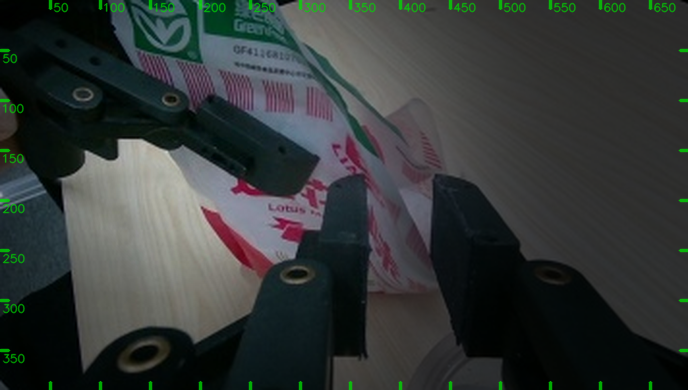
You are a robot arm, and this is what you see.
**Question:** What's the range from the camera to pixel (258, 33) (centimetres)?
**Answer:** 12

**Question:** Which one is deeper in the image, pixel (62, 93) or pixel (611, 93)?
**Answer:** pixel (611, 93)

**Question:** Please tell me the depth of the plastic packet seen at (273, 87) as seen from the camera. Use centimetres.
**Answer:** 13

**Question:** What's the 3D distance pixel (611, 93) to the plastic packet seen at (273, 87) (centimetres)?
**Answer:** 32

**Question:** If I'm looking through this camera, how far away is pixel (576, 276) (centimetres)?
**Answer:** 7

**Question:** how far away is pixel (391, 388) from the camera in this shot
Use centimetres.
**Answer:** 21

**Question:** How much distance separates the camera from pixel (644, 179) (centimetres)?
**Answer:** 28

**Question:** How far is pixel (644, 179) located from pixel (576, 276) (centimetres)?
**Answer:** 27

